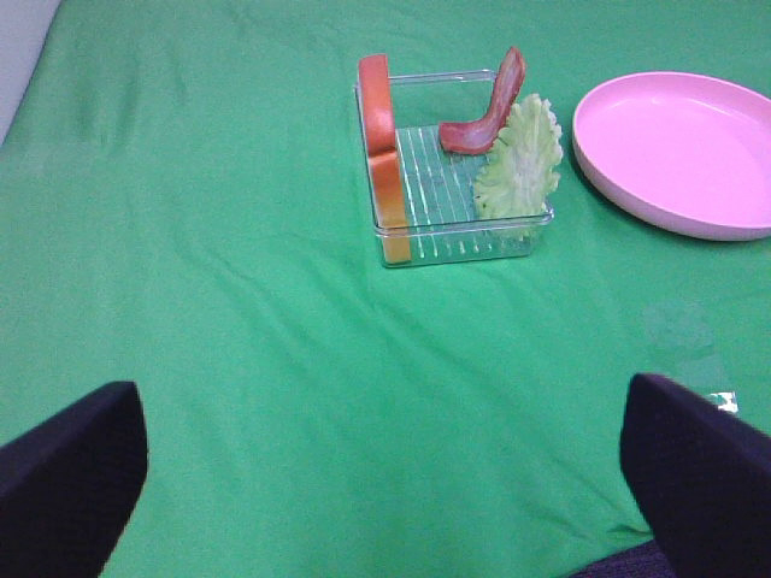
Question: please estimate depth for the bread @ (383, 158)
Report lengths in metres. Leave out the unit.
Answer: 0.390

Question: distance left right from fingers to the bread @ (383, 158) in metres?
Answer: 0.004 to the right

